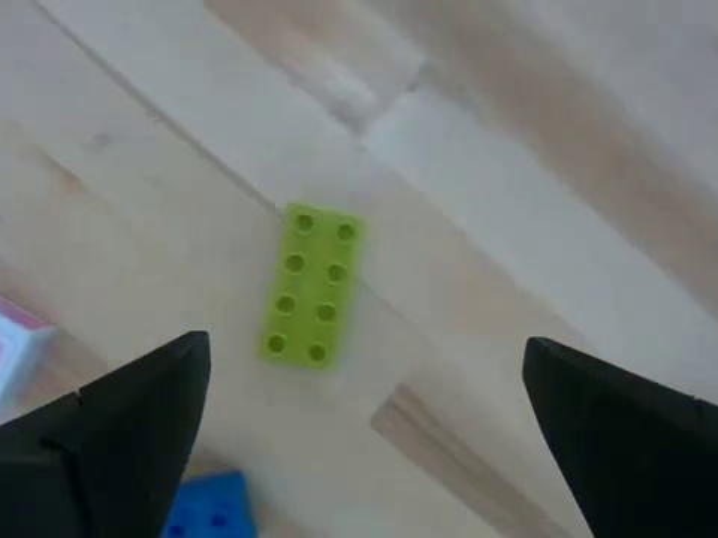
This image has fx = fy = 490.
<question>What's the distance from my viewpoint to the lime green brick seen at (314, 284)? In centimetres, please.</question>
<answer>19.7</answer>
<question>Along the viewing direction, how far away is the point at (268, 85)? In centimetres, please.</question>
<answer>19.7</answer>
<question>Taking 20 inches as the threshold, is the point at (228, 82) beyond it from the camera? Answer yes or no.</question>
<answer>no</answer>
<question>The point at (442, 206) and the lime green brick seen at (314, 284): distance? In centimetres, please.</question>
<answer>6.3</answer>
